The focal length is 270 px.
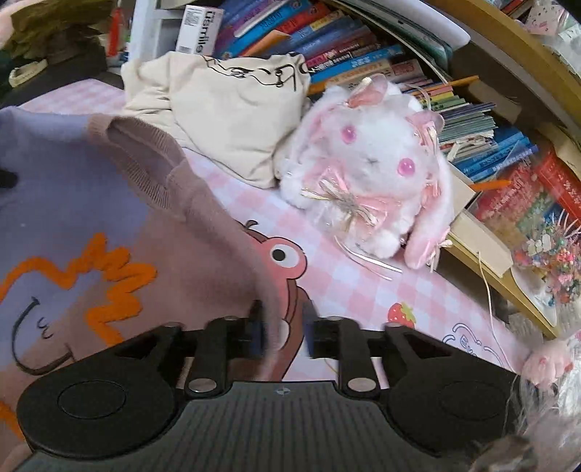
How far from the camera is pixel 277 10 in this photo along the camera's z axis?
11.83 inches

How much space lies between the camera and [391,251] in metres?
0.289

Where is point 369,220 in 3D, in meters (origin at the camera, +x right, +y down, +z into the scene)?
(0.091, -0.021, 0.268)

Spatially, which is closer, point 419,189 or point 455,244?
point 419,189

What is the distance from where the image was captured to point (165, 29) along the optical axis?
36.9cm

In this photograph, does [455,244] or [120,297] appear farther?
[455,244]

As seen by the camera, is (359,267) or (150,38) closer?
(359,267)

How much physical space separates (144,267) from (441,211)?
0.277m

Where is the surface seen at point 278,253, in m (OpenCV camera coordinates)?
(-0.002, 0.012, 0.267)

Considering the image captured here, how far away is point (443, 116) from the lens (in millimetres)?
294

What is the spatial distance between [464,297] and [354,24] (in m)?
0.413

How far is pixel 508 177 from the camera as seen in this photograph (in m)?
0.273

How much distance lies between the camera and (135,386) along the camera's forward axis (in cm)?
5.0

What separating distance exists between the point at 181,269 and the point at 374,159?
0.621 feet

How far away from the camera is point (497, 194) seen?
0.967 ft

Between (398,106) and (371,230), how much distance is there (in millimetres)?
131

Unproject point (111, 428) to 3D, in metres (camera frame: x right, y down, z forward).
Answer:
(-0.033, 0.037, 0.036)

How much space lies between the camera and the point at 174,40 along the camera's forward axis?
42.4 cm

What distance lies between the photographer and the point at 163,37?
38.2 centimetres

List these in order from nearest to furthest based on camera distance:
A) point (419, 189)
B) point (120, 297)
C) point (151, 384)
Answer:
point (151, 384)
point (120, 297)
point (419, 189)

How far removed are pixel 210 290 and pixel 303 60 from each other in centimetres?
33.8

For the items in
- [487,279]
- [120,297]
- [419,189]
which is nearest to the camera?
[120,297]

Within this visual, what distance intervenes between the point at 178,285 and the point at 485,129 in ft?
1.339
